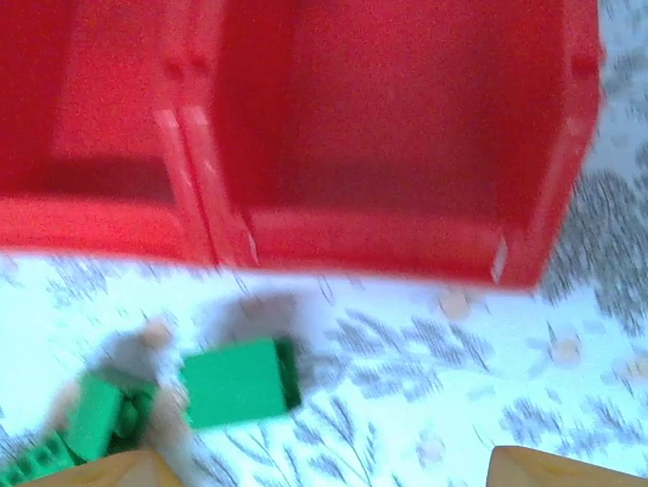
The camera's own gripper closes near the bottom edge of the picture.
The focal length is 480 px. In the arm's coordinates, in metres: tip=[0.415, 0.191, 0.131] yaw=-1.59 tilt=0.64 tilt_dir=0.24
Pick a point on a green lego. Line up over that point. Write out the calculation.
Green lego: pixel (238, 381)
Where the gripper would land: (369, 419)
Gap right in the image ≈ -0.047 m
Gap up in the image ≈ 0.017 m
Image right, in the arm's axes = (cos(yaw), sin(yaw)) = (cos(-1.59), sin(-1.59)) = (-0.019, -1.000)
Image up, in the arm's axes = (-sin(yaw), cos(yaw)) = (1.000, -0.019)
Move = gap right · image right + gap up · image up = -0.047 · (-0.019, -1.000) + 0.017 · (1.000, -0.019) = (0.018, 0.047) m
Goal = tip + move = (0.415, 0.191) + (0.018, 0.047) = (0.433, 0.238) m
Distance to move = √(0.018² + 0.047²) = 0.050 m
Lined up already (within 0.02 m)? 0.050 ≥ 0.02, so no
